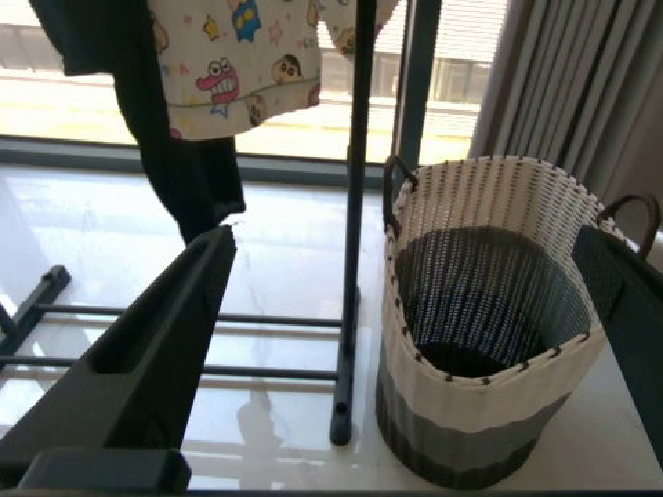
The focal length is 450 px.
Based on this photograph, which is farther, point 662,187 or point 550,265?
point 662,187

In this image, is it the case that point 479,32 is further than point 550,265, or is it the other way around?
point 479,32

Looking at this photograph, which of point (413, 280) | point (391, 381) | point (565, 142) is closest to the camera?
point (391, 381)

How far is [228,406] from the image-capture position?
0.958 m

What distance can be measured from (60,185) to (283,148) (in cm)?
71.4

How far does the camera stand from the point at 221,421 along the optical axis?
928 millimetres

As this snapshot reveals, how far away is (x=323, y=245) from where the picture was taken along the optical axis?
1.376 metres

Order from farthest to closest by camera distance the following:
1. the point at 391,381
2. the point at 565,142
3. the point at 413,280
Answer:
the point at 565,142, the point at 413,280, the point at 391,381

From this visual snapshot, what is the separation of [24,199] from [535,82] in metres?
1.521

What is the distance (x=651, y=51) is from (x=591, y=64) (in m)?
0.171

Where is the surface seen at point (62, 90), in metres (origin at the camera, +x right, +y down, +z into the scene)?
(-0.802, -0.474, 1.392)

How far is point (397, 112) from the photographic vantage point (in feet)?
5.056

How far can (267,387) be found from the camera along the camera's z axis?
1.008 meters

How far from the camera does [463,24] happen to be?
4.407ft

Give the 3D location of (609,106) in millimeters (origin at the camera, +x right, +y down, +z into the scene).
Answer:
(793, -404, 1202)

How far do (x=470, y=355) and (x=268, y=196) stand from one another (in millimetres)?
854

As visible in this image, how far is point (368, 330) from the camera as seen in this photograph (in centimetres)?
114.6

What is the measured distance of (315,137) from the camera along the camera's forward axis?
1.583 m

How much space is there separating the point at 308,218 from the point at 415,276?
0.564 meters

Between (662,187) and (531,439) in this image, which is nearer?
(531,439)

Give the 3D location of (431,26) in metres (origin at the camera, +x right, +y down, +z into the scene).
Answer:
(0.300, -0.662, 1.306)

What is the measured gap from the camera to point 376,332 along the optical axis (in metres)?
1.141

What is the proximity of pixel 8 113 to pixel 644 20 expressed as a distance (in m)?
1.882
